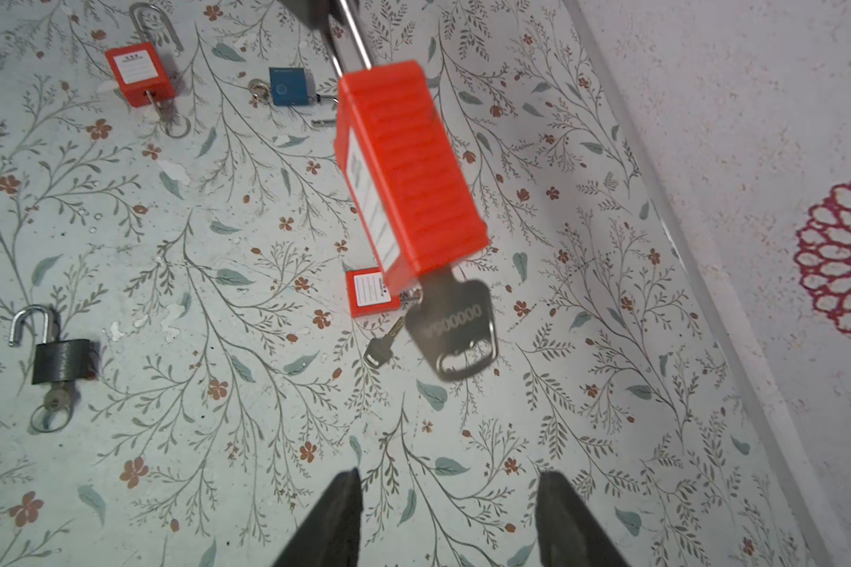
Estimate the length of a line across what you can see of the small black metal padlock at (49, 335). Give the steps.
Real size ≈ 5.5 cm
Opposite edges: (49, 308), (49, 382)
Apparent size = 382 - 308 = 74 px
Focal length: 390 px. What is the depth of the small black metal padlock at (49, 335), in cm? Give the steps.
Depth = focal length * real size / apparent size = 390 * 5.5 / 74 = 29.0 cm
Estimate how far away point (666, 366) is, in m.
0.44
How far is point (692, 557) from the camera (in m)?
0.39
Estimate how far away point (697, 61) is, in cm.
46.9
